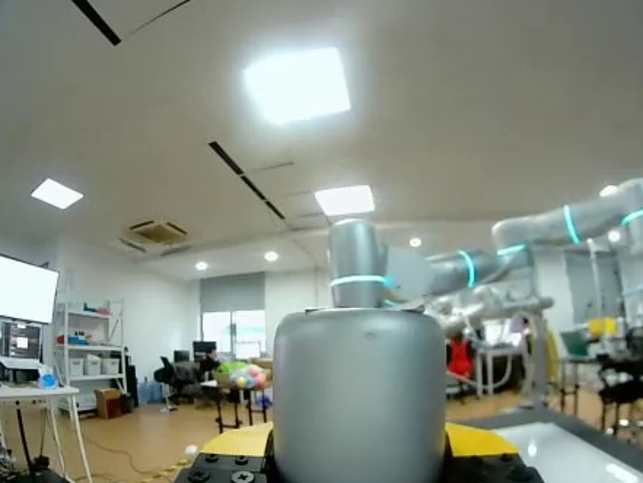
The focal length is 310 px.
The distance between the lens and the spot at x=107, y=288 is 402.9cm.
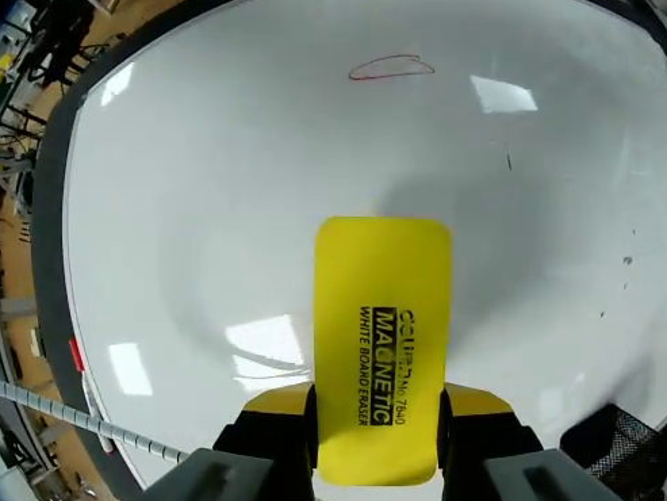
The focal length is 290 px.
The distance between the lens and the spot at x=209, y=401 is 19.0cm.
